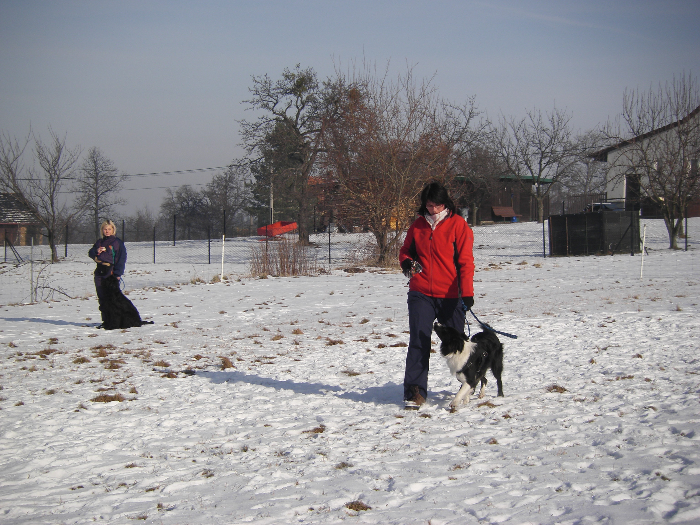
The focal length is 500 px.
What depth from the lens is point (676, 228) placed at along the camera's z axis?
20.3m

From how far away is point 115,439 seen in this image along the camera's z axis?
3832 mm

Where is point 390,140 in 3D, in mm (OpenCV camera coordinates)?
(1427, -4288, 17562)

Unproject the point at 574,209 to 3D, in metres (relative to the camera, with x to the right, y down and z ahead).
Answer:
(17.00, -4.05, 37.78)

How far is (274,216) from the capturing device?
47312 millimetres

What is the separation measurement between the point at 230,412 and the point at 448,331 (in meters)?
2.06

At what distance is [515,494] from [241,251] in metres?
28.6

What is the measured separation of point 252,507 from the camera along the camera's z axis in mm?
2748

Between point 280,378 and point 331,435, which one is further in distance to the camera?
point 280,378

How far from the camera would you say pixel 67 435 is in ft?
12.8

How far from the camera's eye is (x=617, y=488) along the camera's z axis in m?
2.76

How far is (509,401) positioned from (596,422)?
0.78 m

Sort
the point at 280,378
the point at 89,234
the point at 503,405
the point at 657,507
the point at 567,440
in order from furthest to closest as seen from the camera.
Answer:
the point at 89,234 > the point at 280,378 > the point at 503,405 > the point at 567,440 > the point at 657,507

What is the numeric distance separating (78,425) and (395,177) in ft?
48.3

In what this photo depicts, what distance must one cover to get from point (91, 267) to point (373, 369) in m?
21.6

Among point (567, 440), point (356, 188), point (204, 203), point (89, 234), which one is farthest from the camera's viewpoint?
point (204, 203)

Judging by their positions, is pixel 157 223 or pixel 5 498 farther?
pixel 157 223

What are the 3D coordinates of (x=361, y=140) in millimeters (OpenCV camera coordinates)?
(400, -4323, 17672)

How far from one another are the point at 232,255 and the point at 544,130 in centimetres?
2759

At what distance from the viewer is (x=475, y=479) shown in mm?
2980

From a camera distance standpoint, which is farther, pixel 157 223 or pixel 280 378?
pixel 157 223

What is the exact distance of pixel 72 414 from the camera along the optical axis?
14.3ft

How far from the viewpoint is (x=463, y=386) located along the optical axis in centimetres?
416
